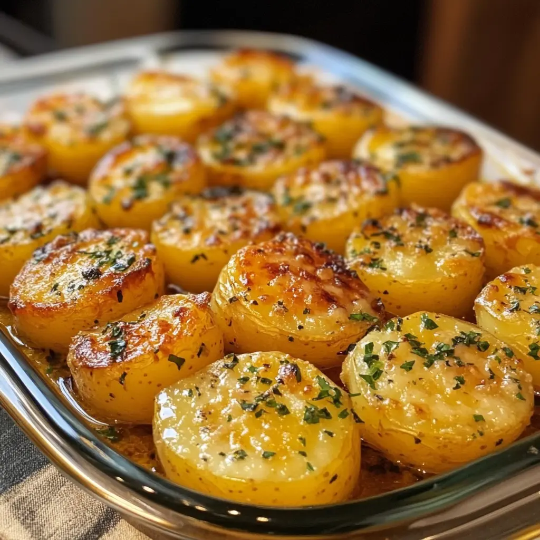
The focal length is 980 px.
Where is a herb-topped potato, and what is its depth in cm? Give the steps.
Location: (260, 433)
Endpoints: (155, 417), (359, 447)
Size in pixels = sqrt((359 - 155)^2 + (447 - 417)^2) = 206 px
Actual size: about 5.0 cm
Distance = focal length * actual size / size in pixels = 980 * 5.0 / 206 = 23.8 cm
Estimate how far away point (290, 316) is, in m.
0.26
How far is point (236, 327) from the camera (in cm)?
27.0
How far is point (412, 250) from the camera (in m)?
0.29
